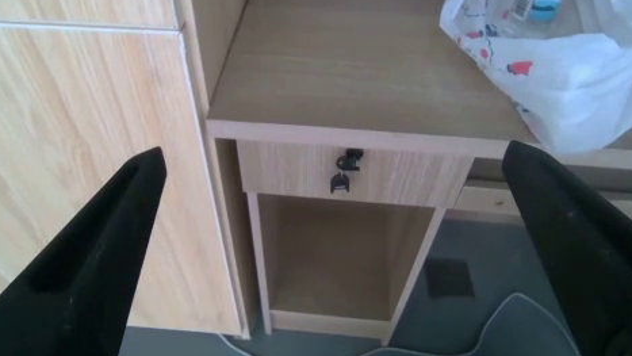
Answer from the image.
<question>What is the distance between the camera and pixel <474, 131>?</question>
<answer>514 mm</answer>
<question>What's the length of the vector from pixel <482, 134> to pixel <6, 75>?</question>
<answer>531 mm</answer>
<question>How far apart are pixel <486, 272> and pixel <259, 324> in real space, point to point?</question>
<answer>587 mm</answer>
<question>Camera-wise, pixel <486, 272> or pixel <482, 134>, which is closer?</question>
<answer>pixel <482, 134></answer>
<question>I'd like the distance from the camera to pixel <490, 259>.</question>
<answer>1178 mm</answer>
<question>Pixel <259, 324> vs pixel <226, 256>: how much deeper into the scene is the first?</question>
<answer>328 mm</answer>
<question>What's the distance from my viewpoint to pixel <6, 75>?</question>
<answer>466 mm</answer>
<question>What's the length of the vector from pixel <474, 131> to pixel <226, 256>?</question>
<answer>424 mm</answer>
